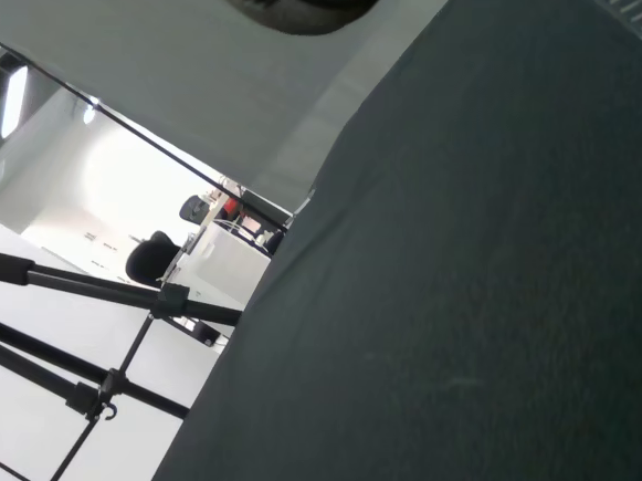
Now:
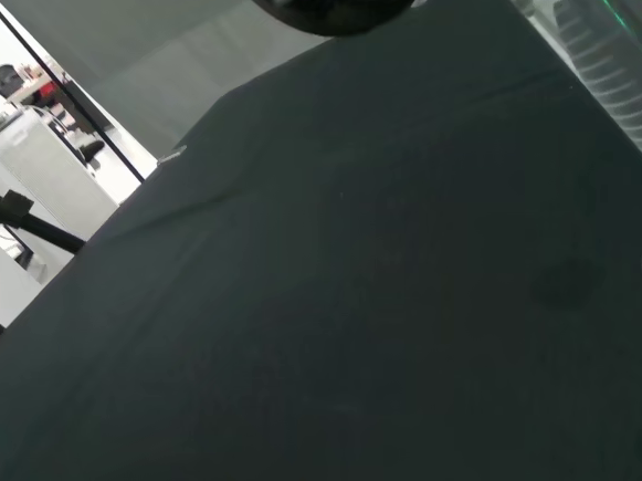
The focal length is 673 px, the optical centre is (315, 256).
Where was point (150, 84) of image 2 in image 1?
[285, 153]
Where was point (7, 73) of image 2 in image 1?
[195, 203]
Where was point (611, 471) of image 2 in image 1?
out of view
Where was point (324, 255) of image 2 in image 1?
[428, 223]
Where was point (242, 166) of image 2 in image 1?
[355, 180]
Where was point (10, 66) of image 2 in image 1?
[195, 196]
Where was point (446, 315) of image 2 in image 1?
[564, 221]
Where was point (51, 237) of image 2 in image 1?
[215, 317]
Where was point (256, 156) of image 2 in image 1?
[366, 165]
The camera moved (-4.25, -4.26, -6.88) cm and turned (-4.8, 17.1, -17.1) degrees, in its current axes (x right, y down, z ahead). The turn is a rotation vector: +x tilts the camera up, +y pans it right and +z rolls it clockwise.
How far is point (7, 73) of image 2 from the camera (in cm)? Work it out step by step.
In image 1: (195, 203)
Lens distortion: small
With the camera's turn undone = (195, 203) rotated by (4.8, -17.1, 17.1) degrees = (3, 69)
Shift in x = 3 - 7 = -4 px, too small to triangulate
Depth by eye ~ 600.1 cm
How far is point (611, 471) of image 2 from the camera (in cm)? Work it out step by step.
In image 1: out of view, so can't triangulate
Depth by eye ~ 20.4 cm
